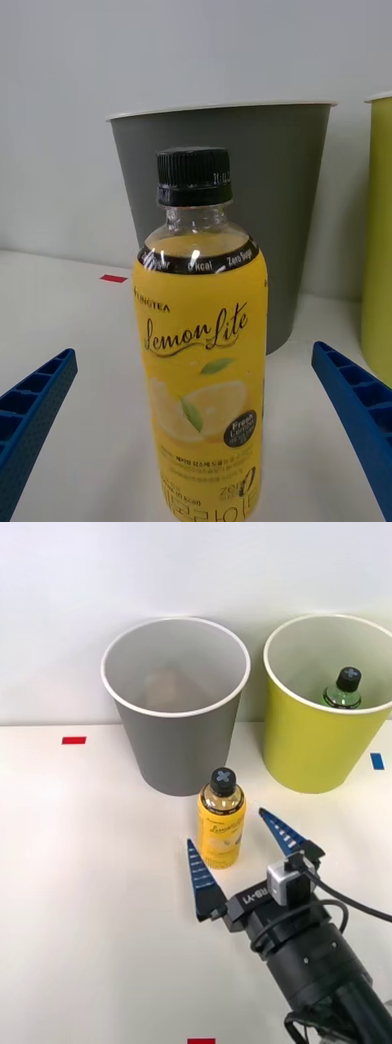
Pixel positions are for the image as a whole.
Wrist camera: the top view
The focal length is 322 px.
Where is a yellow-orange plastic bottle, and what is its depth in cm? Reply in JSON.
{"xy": [205, 359], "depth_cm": 13.1}
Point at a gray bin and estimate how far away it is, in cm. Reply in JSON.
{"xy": [246, 213], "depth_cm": 25.0}
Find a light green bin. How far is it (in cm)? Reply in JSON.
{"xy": [378, 237], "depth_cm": 25.1}
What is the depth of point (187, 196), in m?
0.120
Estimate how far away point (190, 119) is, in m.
0.216
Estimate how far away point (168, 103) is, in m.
0.405
